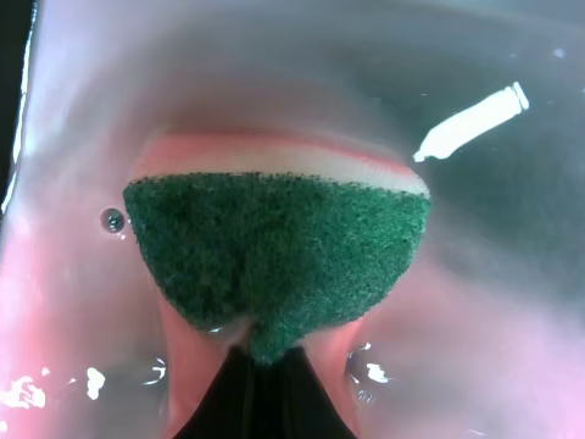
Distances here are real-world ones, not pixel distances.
1. Distance from pixel 204,209 to pixel 283,342? Tell me briefly.
Roughly 35 mm in a straight line.
2. What's the spatial distance between pixel 486,305 and pixel 574,53? Tell me briefly.
~59 mm
3. Let me know the depth of pixel 232,131. Tell me briefly.
Depth: 96 mm.
4. Let me know the depth of pixel 574,53. Tell me briefly.
Its depth is about 88 mm.
5. From the camera, how far is pixel 486,305? Tell me briefly.
Maybe 99 mm.
6. I want to know how far pixel 3,62 is from the camera. Tell me briefly.
88 mm, roughly.
7. If I'm looking through this camera, how far away is pixel 283,342? Tell me briefly.
Depth: 90 mm.
